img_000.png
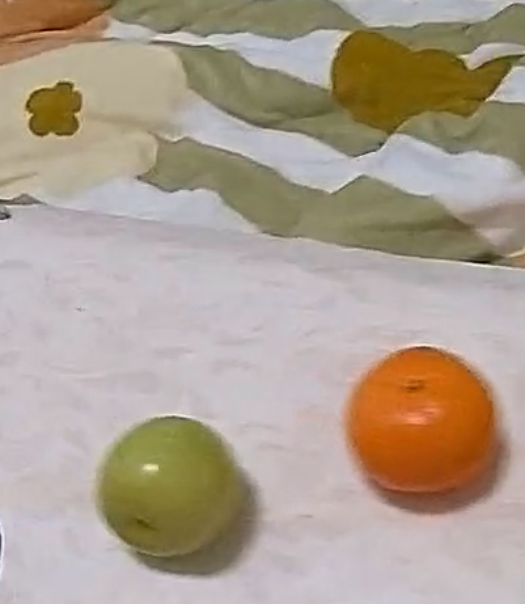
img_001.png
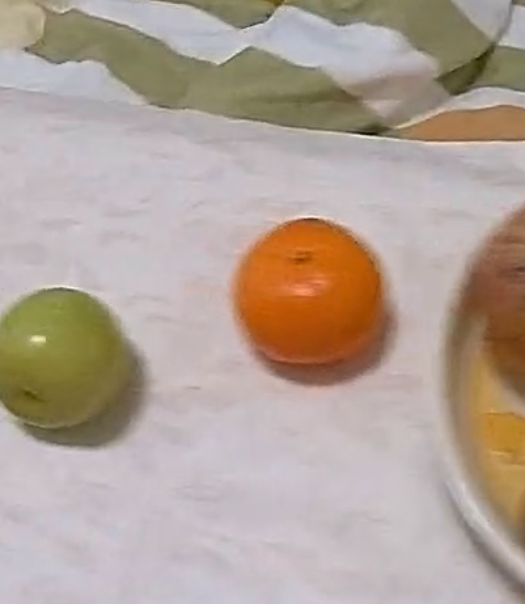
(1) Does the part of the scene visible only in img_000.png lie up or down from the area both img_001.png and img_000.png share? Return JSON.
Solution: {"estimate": "up"}
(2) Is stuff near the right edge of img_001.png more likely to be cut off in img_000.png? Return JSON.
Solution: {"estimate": "yes"}
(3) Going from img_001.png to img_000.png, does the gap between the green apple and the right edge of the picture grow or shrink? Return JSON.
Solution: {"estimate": "shrink"}
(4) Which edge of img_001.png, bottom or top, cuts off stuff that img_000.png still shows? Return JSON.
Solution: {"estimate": "top"}
